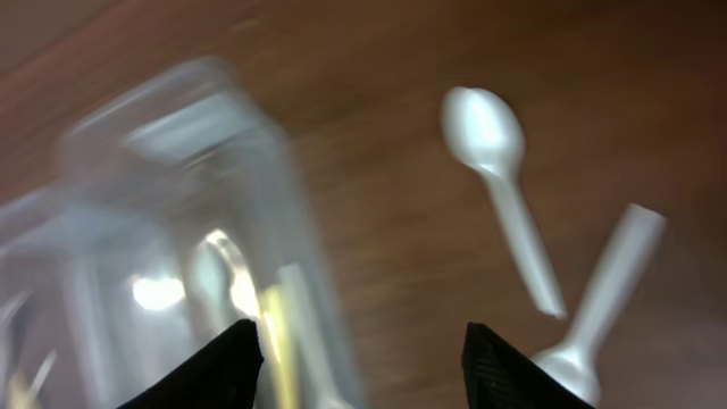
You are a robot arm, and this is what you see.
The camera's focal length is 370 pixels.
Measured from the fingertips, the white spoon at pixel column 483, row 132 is 214 millimeters away.
